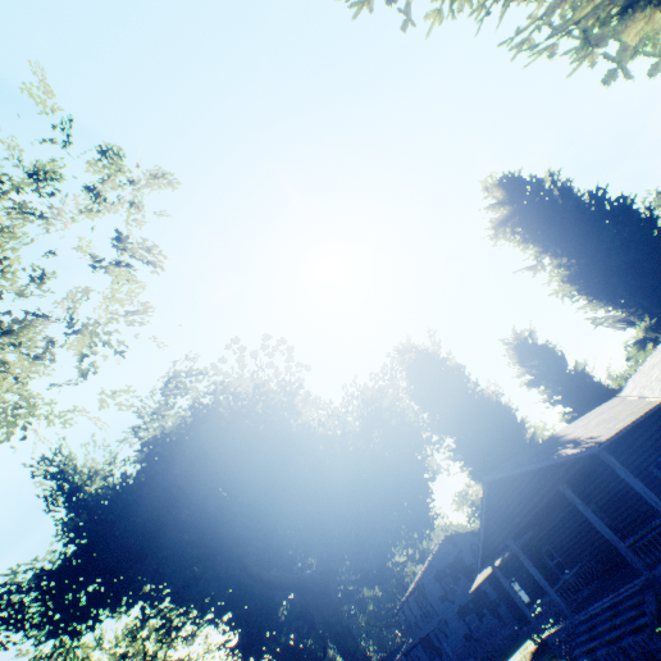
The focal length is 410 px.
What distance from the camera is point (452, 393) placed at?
1178 inches

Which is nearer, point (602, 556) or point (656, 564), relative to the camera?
point (656, 564)

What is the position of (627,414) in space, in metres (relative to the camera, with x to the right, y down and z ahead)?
(11.32, 3.20, 14.97)

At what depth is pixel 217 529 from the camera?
2643cm

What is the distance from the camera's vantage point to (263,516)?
2583 centimetres

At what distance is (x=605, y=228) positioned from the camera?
2761cm

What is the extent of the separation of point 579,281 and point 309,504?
23.7 m

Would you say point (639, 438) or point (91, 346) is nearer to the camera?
point (91, 346)

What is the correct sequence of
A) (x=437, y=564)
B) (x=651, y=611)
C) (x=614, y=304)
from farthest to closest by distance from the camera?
(x=437, y=564) → (x=614, y=304) → (x=651, y=611)

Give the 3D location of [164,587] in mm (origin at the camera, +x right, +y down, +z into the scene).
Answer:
(-10461, 16339, 26878)

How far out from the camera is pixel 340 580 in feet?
118

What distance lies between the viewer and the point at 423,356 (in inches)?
1270

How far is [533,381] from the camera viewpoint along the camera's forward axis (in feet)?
110

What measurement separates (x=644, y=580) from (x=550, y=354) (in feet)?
74.6

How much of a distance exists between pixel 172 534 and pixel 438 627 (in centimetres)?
2805

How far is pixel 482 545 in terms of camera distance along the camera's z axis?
1907cm

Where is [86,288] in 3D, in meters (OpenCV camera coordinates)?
(-6.00, -1.03, 10.53)

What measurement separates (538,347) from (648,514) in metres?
19.0

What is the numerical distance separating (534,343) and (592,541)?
18120 mm

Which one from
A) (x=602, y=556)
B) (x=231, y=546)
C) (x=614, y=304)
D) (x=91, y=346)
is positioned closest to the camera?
(x=91, y=346)

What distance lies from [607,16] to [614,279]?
82.6ft

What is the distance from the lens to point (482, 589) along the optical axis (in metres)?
39.9

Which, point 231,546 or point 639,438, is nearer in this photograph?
point 639,438
